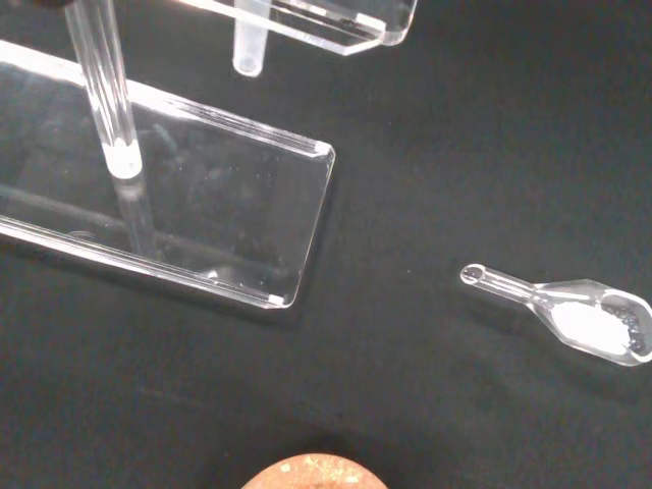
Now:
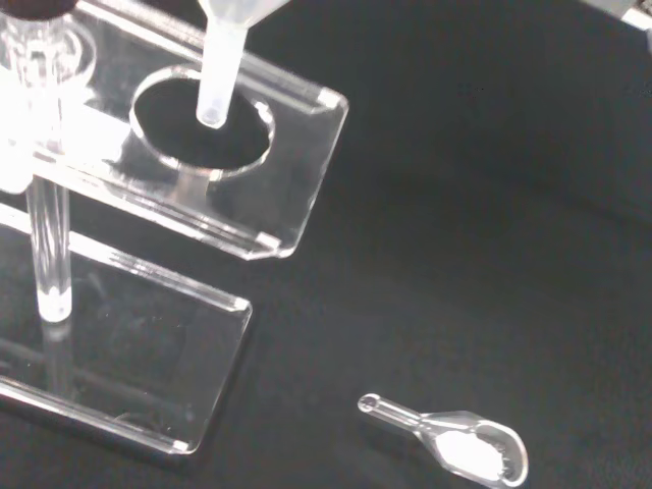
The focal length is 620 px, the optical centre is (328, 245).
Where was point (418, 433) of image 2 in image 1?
[531, 305]
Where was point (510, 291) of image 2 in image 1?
[637, 140]
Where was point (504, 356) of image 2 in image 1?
[629, 215]
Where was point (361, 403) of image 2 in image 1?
[463, 275]
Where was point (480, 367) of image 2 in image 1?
[600, 230]
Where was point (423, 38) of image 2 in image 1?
out of view
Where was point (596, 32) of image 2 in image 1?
out of view
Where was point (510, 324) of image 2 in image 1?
[637, 178]
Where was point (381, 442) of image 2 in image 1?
[486, 317]
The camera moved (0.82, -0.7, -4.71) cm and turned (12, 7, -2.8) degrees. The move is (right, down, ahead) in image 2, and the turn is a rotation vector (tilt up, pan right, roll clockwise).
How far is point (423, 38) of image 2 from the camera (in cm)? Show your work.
Same point in image 1: out of view, so can't triangulate
Estimated depth: about 60.0 cm
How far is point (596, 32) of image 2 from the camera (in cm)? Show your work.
Same point in image 1: out of view, so can't triangulate
Estimated depth: about 71.7 cm
